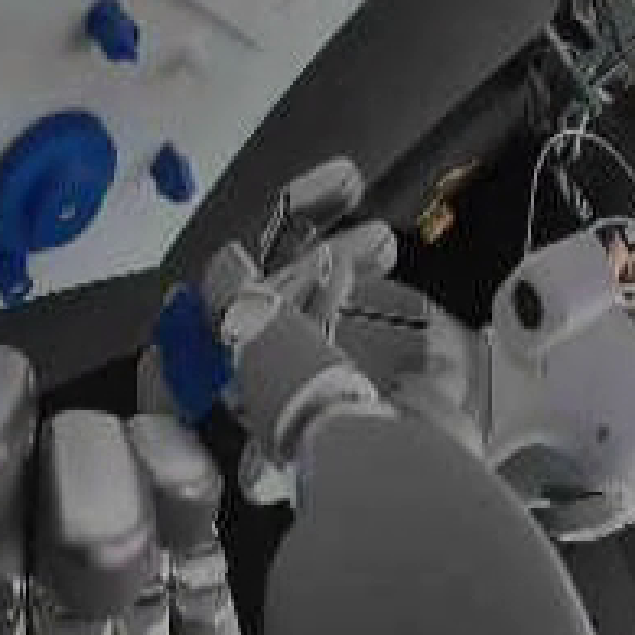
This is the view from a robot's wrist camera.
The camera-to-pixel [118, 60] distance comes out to 136 mm.
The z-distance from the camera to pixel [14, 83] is 125 mm.
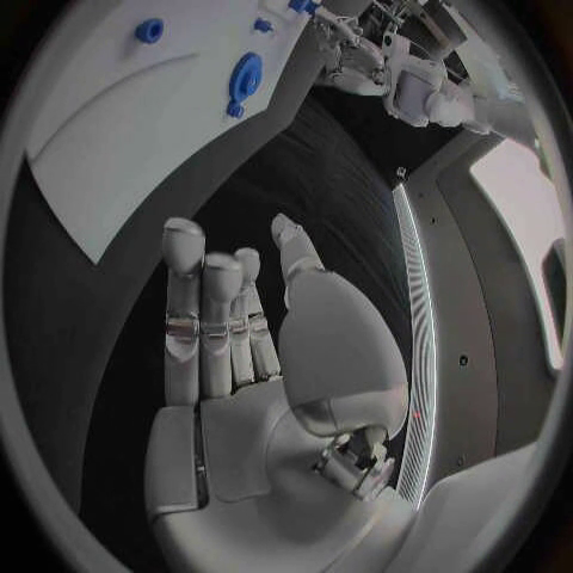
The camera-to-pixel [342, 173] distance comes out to 1458 mm.
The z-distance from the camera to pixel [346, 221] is 1214 mm.
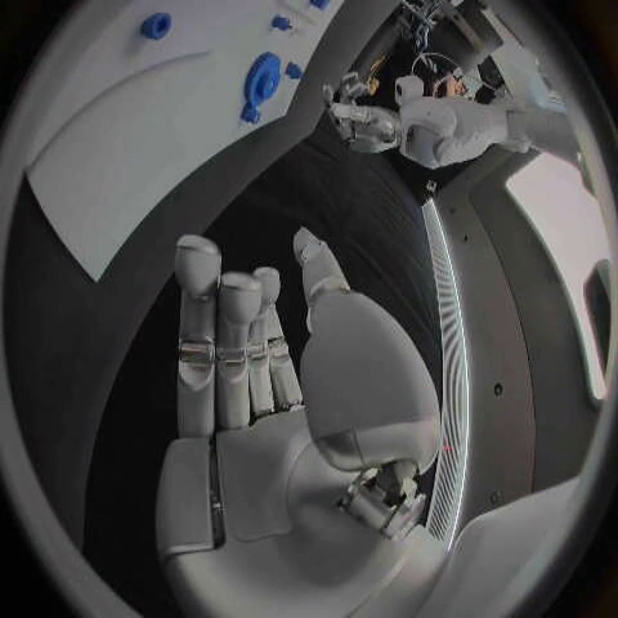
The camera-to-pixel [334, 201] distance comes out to 1109 mm.
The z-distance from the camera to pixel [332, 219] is 1043 mm.
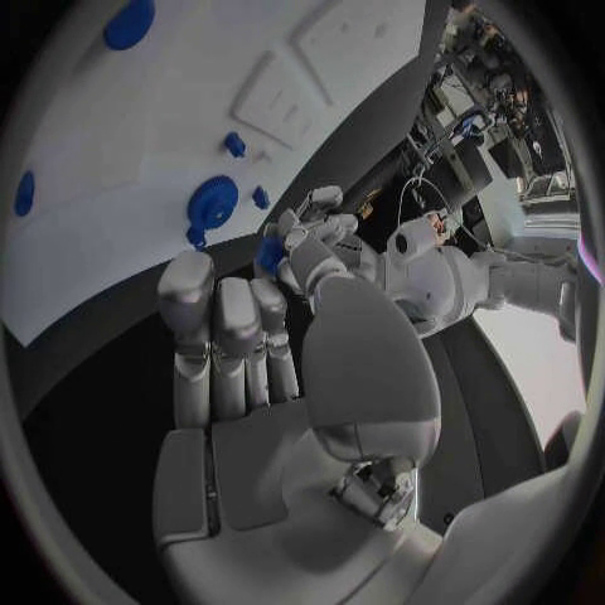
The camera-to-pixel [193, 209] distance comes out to 141 mm.
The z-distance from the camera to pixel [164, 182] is 100 mm.
